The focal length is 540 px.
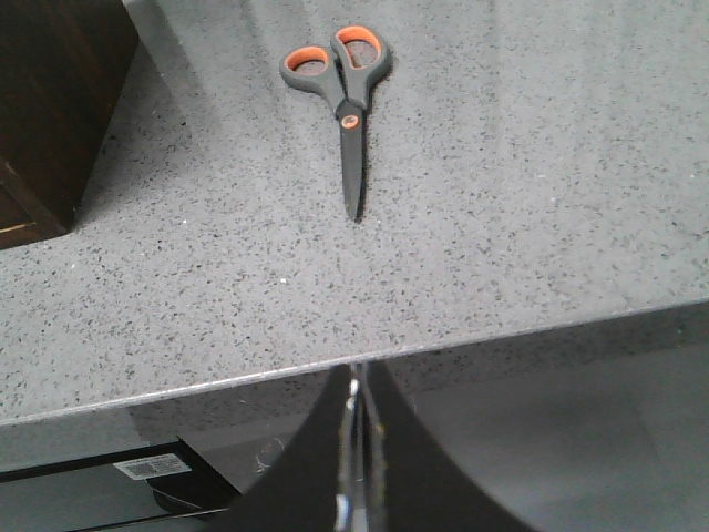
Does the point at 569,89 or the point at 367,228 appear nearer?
the point at 367,228

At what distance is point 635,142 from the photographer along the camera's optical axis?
0.290 meters

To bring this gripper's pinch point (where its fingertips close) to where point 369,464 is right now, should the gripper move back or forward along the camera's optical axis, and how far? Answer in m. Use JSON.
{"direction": "back", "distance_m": 0.031}

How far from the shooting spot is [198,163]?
0.357 meters

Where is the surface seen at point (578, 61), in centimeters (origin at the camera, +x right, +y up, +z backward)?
(14.0, 12.2, -34.7)

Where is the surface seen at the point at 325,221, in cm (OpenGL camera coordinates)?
(-1.9, 1.8, -29.9)

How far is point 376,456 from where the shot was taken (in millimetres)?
79

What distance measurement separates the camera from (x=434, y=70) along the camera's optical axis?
374 millimetres

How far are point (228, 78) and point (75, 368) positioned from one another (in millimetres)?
251

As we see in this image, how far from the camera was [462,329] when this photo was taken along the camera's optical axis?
0.237 m

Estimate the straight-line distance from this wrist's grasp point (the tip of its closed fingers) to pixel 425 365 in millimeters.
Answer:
131

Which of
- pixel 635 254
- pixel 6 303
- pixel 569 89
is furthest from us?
pixel 569 89

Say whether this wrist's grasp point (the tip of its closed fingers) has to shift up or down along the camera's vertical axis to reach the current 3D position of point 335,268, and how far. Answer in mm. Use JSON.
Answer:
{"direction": "up", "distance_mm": 25}

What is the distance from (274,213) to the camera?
0.311 m

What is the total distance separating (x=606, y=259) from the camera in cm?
24.5

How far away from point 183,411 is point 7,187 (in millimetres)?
165

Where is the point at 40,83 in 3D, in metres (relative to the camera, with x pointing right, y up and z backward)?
(-0.195, 0.105, -0.336)

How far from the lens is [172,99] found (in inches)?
16.47

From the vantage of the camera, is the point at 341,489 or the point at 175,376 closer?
the point at 341,489

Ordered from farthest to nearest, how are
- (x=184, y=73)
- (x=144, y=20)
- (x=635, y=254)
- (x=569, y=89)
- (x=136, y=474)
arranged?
(x=144, y=20), (x=184, y=73), (x=136, y=474), (x=569, y=89), (x=635, y=254)

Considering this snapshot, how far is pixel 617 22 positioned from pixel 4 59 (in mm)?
380

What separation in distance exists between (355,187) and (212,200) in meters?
0.091

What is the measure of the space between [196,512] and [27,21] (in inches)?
14.25

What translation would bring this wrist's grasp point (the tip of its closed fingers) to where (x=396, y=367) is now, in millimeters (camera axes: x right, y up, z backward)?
(16, -19, -126)

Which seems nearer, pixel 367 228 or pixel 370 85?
pixel 367 228

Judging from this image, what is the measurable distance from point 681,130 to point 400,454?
284mm

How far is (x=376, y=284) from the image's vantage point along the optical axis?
263 mm
